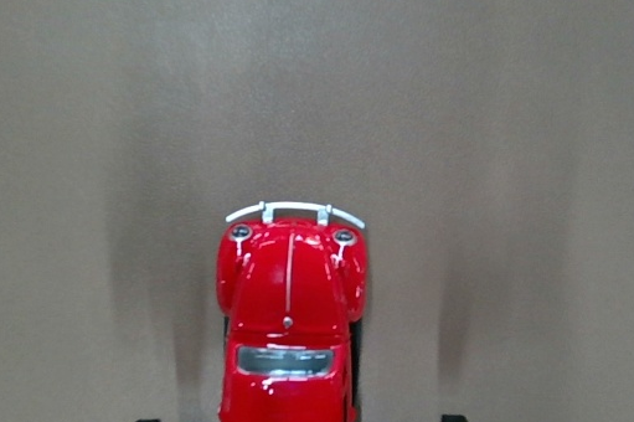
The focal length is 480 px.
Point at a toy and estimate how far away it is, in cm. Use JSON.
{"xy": [289, 272], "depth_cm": 13.5}
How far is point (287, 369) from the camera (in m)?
0.13
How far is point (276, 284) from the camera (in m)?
0.14
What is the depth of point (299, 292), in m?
0.14
